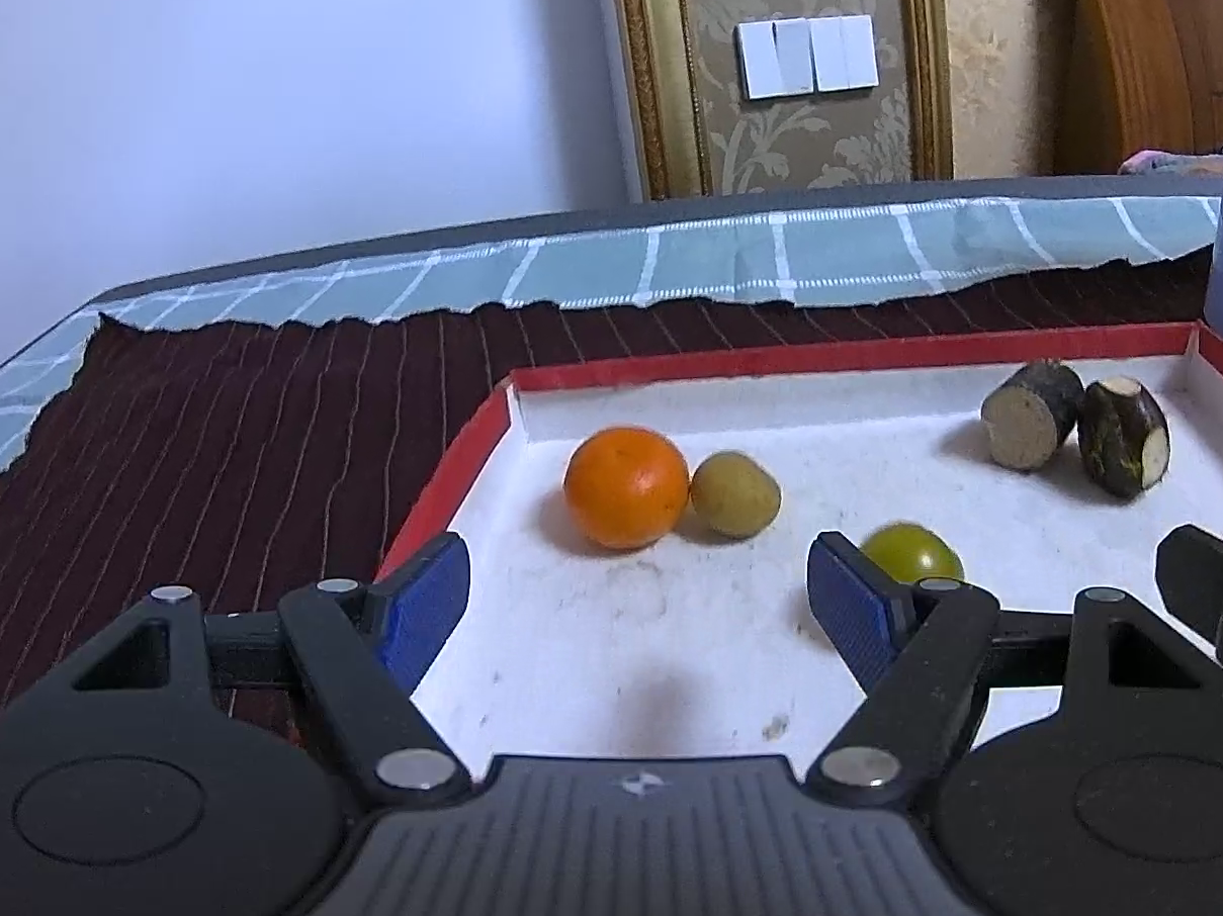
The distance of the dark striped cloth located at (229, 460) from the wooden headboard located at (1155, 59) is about 116.2 cm.
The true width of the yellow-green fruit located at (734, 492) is 3.0 cm.
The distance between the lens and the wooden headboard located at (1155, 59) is 83.0 cm.
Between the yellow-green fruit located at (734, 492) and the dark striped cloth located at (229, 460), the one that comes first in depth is the yellow-green fruit.
